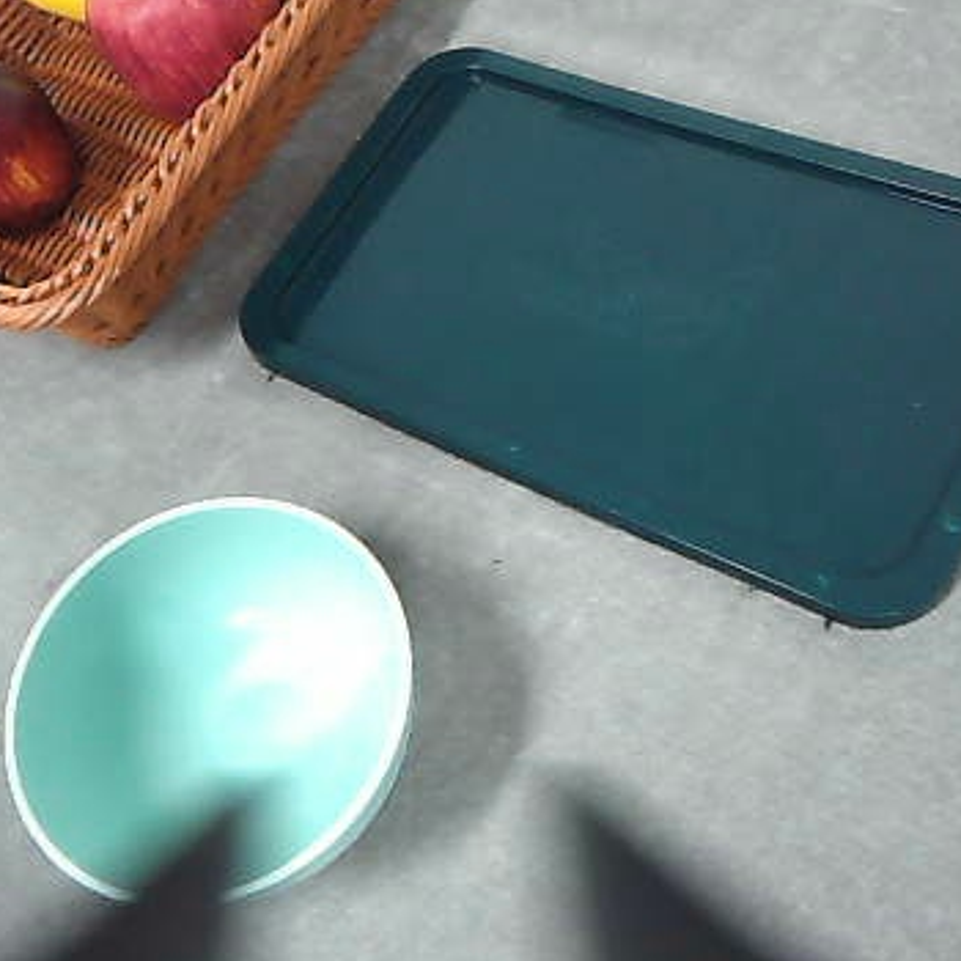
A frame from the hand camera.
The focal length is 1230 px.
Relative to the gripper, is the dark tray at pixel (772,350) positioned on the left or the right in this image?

Right.

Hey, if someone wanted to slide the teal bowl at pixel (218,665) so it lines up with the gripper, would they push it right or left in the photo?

Right.

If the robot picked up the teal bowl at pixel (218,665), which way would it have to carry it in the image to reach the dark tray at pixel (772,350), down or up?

Up.

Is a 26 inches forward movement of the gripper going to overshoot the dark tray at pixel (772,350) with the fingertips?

Yes.

